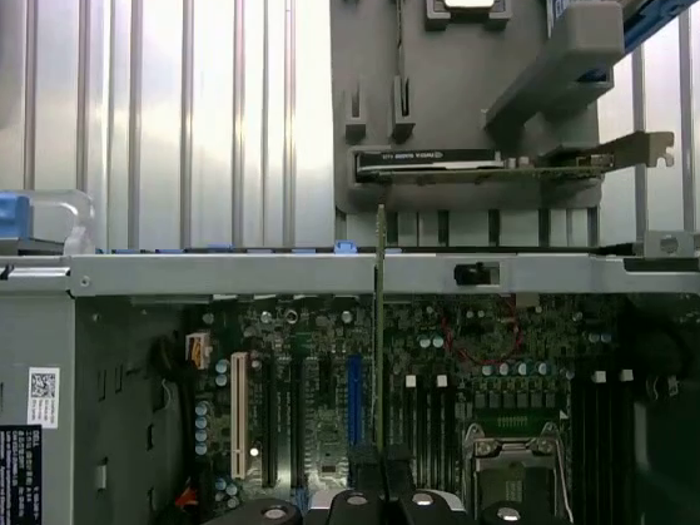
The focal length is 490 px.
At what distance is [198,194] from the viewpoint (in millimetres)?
380

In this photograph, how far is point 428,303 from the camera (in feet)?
1.18

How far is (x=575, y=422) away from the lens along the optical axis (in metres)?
0.36

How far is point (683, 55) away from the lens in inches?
15.78

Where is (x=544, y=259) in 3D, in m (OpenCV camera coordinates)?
(0.084, -0.001, 0.213)

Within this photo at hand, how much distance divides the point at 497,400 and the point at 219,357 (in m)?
0.20

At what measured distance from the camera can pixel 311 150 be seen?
383mm

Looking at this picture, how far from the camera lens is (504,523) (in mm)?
96

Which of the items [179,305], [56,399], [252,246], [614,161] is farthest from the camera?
[252,246]

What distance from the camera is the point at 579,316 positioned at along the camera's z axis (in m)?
0.36

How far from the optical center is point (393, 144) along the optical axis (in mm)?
377

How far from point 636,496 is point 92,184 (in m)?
0.47

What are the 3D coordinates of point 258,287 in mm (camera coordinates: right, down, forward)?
(-39, 11, 209)

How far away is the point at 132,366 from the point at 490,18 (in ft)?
1.15

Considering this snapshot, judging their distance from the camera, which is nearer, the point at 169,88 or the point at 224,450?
the point at 224,450

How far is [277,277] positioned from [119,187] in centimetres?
23.2

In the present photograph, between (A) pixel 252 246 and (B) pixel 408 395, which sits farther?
(A) pixel 252 246

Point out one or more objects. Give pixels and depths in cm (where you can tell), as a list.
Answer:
- ram (380,332)
- grey holder (367,83): 37.9 cm
- expansion card (480,162): 30.6 cm
